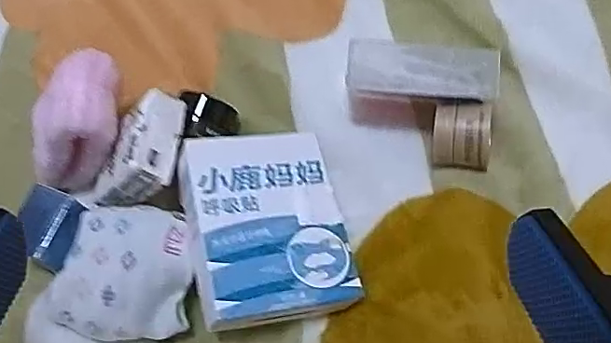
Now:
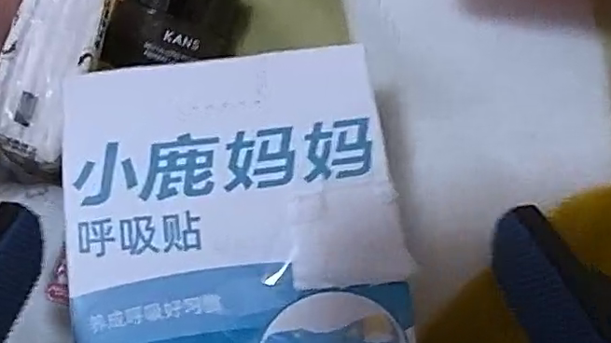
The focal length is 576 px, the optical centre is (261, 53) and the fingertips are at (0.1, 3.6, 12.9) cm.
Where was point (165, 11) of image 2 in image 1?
[205, 118]
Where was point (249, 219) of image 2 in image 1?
[277, 198]
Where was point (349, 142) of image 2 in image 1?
[312, 169]
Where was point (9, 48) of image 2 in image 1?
[141, 127]
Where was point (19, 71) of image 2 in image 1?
[147, 139]
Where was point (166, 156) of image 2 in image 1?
[239, 173]
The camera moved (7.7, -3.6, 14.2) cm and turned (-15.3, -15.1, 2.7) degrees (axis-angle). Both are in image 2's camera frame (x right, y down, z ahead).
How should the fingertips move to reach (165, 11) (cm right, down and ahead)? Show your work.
Match in image 1: (205, 118)
Lens distortion: small
Without the rotation = (205, 118) rotated by (15.3, 15.1, -2.7) degrees = (358, -39)
Shift in x = 358 - 165 = 193 px
Pixels from centre = 358 - 261 = 97 px
Depth = (focal length · move right - pixels from centre · move ahead) / shift = (576 · 7.7 - 97 · 14.2) / 193 = (4435.2 - 1377.4) / 193 = 3057.8 / 193 = 15.8 cm
Right of the camera = (x - centre x) · depth / focal length = (165 - 261) · 15.8 / 576 = -2.6 cm
Down from the camera = (y - centre y) · depth / focal length = (11 - 53) · 15.8 / 576 = -1.2 cm
Offset = (right, down, depth) - fingertips = (-2.6, -1.2, 15.8) - (0.1, 3.6, 12.9) = (-2.7, -4.8, 2.9) cm
If I closed now, would that point be between the fingertips? no
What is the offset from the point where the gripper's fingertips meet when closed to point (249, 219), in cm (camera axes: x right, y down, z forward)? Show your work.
Match in image 1: (277, 198)
Lens distortion: small
Without the rotation = (277, 198) rotated by (15.3, 15.1, -2.7) degrees = (435, 39)
Shift in x = 435 - 249 = 186 px
Pixels from centre = 435 - 261 = 174 px
Depth = (focal length · move right - pixels from centre · move ahead) / shift = (576 · 7.7 - 174 · 14.2) / 186 = (4435.2 - 2470.8) / 186 = 1964.4 / 186 = 10.6 cm
Right of the camera = (x - centre x) · depth / focal length = (249 - 261) · 10.6 / 576 = -0.2 cm
Down from the camera = (y - centre y) · depth / focal length = (219 - 53) · 10.6 / 576 = 3.1 cm
Offset = (right, down, depth) - fingertips = (-0.2, 3.1, 10.6) - (0.1, 3.6, 12.9) = (-0.3, -0.5, -2.3) cm
If I closed now, would that point be between the fingertips? maybe
